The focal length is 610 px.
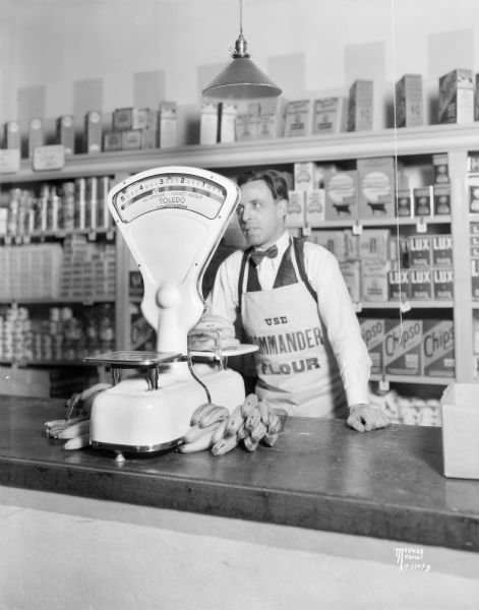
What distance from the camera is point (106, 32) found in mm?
4238

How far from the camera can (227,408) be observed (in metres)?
1.31

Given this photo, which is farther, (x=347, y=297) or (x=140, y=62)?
(x=140, y=62)

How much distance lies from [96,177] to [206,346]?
2.87 m

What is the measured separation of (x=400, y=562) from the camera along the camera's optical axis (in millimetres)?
911

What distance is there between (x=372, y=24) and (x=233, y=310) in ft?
7.28

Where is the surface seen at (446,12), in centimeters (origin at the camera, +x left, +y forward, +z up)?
(-118, 345, 166)

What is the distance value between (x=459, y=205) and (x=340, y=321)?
4.82ft

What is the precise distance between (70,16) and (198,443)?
4080 mm

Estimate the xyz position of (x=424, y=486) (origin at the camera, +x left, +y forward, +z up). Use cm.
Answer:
(-29, 97, -29)

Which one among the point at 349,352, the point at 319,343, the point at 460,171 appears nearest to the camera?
the point at 349,352

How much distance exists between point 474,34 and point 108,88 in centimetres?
240

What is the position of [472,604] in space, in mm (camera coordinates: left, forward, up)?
(-344, 896, -442)

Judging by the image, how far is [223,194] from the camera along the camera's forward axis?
127cm

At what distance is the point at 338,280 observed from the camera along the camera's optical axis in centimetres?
215

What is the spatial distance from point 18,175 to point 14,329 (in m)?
1.04

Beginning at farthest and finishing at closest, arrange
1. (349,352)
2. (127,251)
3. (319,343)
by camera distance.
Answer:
(127,251), (319,343), (349,352)

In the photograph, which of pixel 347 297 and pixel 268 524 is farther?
pixel 347 297

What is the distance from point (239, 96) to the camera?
264cm

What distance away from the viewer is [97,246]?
4055mm

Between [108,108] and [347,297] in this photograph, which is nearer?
[347,297]

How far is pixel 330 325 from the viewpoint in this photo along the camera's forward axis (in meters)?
2.04

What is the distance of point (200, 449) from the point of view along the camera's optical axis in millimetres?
1182
